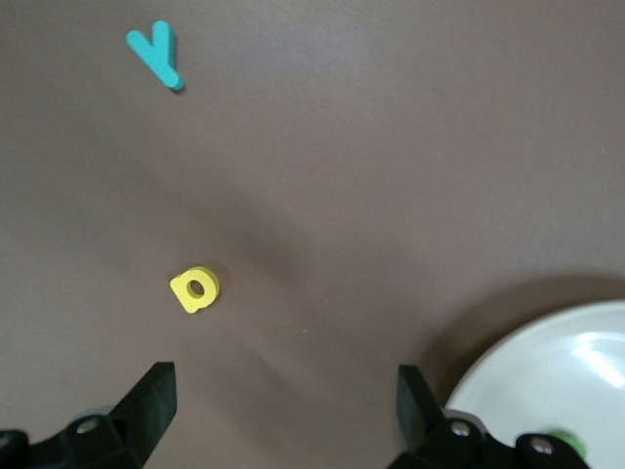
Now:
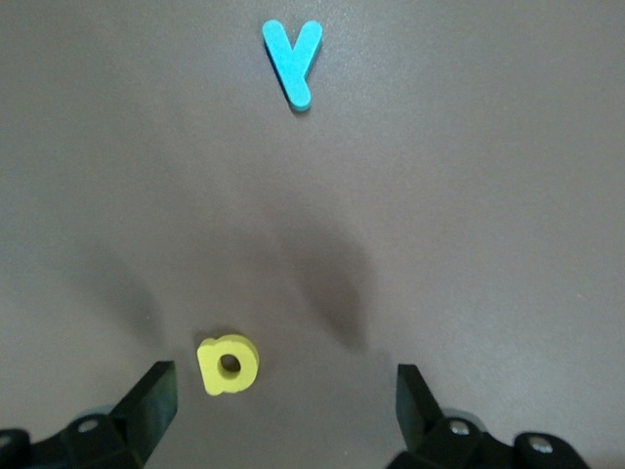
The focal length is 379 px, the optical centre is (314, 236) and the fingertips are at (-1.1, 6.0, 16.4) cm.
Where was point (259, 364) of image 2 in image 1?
[217, 283]
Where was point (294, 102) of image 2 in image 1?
[168, 84]
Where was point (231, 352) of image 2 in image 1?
[194, 278]
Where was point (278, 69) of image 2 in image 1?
[148, 64]
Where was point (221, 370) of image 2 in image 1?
[191, 293]
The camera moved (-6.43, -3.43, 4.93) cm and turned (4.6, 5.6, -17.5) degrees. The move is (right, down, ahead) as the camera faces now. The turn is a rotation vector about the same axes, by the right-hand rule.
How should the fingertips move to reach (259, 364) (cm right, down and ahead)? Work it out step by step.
Same point in image 1: (217, 283)
Lens distortion: small
Corrected for the turn = (217, 283) rotated by (-4.6, -5.6, 17.5) degrees = (161, 277)
Disparity in x = 161 - 259 = -98 px
Pixels from centre = 161 - 314 = -153 px
Depth = (focal length * move right - pixels from centre * move ahead) / disparity = (379 * (-6.43) - (-153) * 4.93) / (-98) = (-2436.97 - (-754.29)) / (-98) = -1682.68 / (-98) = 17.2 cm
Right of the camera = (x - centre x) * depth / focal length = (259 - 314) * 17.2 / 379 = -2.5 cm
Down from the camera = (y - centre y) * depth / focal length = (364 - 236) * 17.2 / 379 = 5.8 cm
Offset = (right, down, depth) - fingertips = (-2.5, 5.8, 17.2) - (-1.1, 6.0, 16.4) = (-1.4, -0.2, 0.8) cm
If I closed now, would that point be between the fingertips? maybe
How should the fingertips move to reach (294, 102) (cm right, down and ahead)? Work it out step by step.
Same point in image 1: (168, 84)
Lens distortion: small
Corrected for the turn = (168, 84) rotated by (-4.6, -5.6, 17.5) degrees = (179, 71)
Disparity in x = 179 - 294 = -115 px
Pixels from centre = 179 - 314 = -135 px
Depth = (focal length * move right - pixels from centre * move ahead) / disparity = (379 * (-6.43) - (-135) * 4.93) / (-115) = (-2436.97 - (-665.55)) / (-115) = -1771.42 / (-115) = 15.4 cm
Right of the camera = (x - centre x) * depth / focal length = (294 - 314) * 15.4 / 379 = -0.8 cm
Down from the camera = (y - centre y) * depth / focal length = (102 - 236) * 15.4 / 379 = -5.4 cm
Offset = (right, down, depth) - fingertips = (-0.8, -5.4, 15.4) - (-1.1, 6.0, 16.4) = (0.3, -11.4, -1.0) cm
If I closed now, would that point be between the fingertips? no
